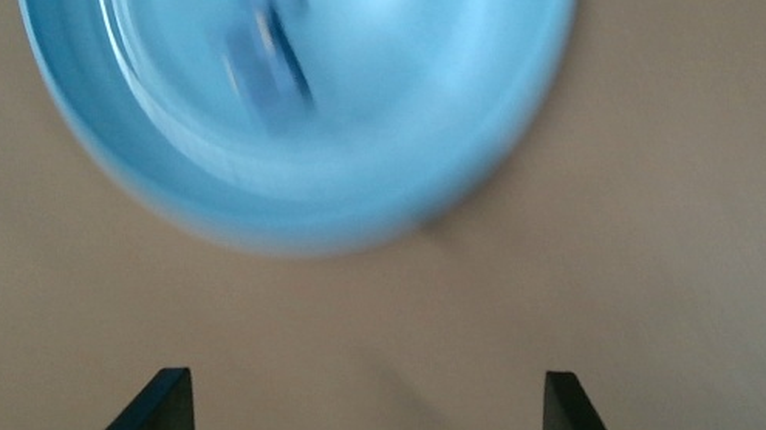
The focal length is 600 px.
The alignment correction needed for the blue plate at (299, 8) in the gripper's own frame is 29 millimeters left and 119 millimeters up.
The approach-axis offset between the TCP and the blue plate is 66 millimeters.
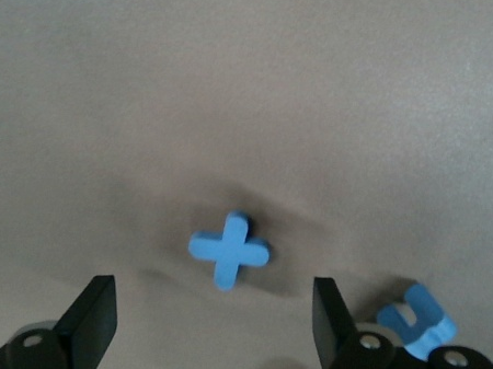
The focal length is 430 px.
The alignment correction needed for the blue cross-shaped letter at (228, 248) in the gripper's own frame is 6 millimeters right and 27 millimeters up.
